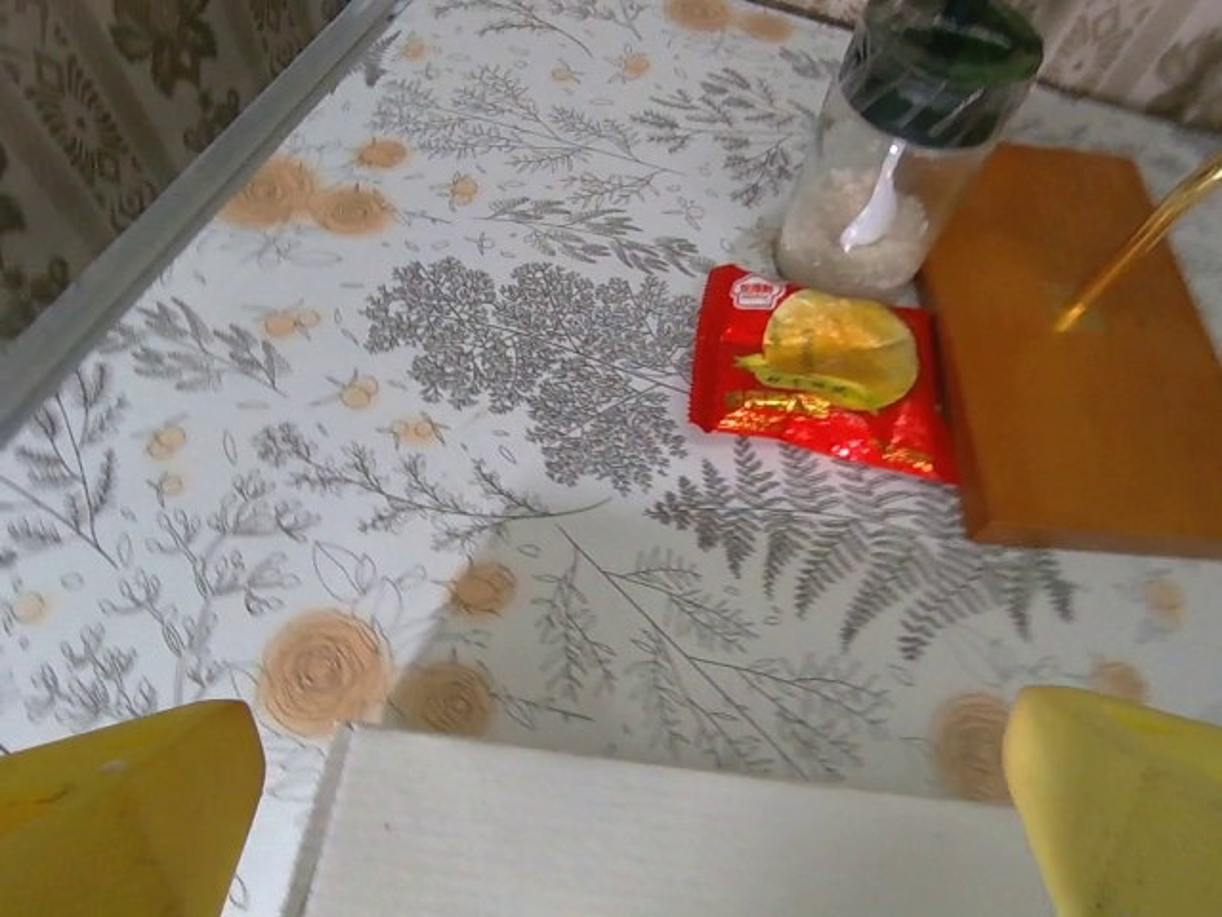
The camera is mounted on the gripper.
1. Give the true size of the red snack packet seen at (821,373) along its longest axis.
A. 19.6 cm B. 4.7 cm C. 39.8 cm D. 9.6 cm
D. 9.6 cm
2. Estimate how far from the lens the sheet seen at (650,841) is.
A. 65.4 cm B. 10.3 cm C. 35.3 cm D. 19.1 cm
D. 19.1 cm
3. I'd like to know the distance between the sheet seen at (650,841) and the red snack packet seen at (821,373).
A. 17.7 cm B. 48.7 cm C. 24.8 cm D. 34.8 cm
A. 17.7 cm
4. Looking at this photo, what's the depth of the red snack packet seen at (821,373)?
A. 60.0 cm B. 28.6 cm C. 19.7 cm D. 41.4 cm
B. 28.6 cm
